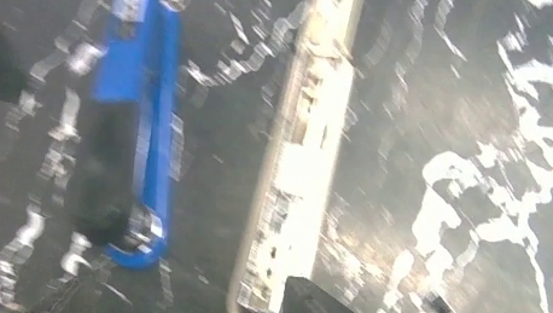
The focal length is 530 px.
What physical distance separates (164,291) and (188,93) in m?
0.114

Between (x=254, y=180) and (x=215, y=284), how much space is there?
0.194ft

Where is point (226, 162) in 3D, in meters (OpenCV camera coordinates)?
(-0.028, 0.004, 0.289)

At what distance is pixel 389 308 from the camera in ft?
0.849

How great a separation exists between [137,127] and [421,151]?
14.5 cm

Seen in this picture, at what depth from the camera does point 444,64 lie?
0.974ft

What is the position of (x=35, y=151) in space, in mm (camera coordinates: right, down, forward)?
(-146, -4, 301)

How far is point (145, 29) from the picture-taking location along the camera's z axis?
272 mm

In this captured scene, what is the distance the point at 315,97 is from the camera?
269mm

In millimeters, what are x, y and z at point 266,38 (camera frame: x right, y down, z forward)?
(-7, -67, 311)

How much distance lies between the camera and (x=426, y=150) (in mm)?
283

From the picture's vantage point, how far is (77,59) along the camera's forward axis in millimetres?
317

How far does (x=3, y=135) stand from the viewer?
12.04 inches

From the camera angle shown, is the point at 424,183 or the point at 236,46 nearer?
the point at 424,183

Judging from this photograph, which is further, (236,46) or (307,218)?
(236,46)

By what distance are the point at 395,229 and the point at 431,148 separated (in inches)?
1.81

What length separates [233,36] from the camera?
0.313 meters

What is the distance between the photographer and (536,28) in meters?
0.299

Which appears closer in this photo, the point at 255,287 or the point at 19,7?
the point at 255,287

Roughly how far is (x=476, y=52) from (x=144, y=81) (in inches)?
6.81

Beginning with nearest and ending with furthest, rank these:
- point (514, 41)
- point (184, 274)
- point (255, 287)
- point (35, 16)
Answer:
point (255, 287) < point (184, 274) < point (514, 41) < point (35, 16)

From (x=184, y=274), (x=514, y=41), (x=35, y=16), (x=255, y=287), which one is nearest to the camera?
(x=255, y=287)

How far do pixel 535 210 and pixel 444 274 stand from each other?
5.3 cm
